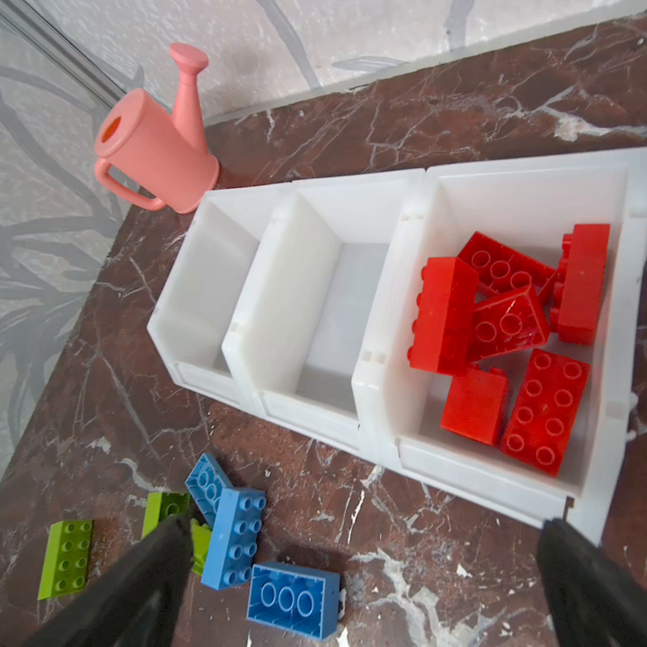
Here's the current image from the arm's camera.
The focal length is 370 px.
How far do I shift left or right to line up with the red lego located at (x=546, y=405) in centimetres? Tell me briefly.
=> 11.2cm to the right or so.
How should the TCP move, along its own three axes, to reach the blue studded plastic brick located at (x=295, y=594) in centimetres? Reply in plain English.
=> 4.1cm to the left, 17.7cm down and 8.3cm forward in the hand's frame.
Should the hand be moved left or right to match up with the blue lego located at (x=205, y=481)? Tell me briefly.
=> Hmm, left.
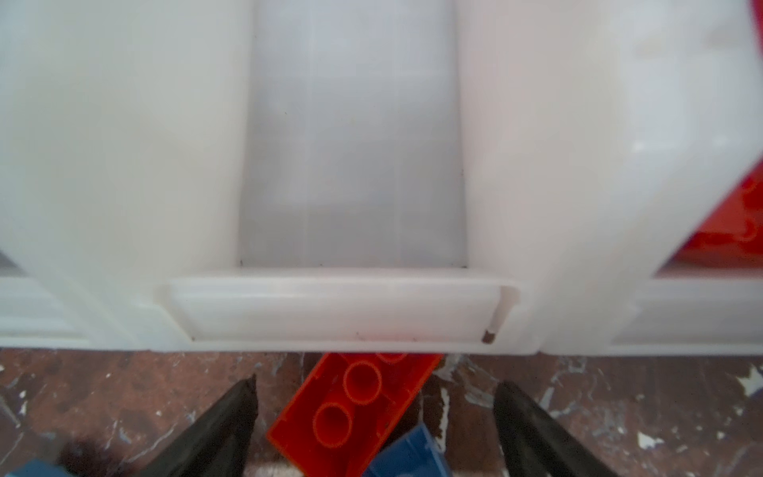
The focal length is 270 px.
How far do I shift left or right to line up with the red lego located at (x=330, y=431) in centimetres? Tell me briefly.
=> 1.3cm to the left or so.
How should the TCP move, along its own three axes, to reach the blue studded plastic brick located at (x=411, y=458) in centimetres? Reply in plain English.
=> 1.6cm to the right, 2.4cm down and 0.7cm back in the hand's frame.
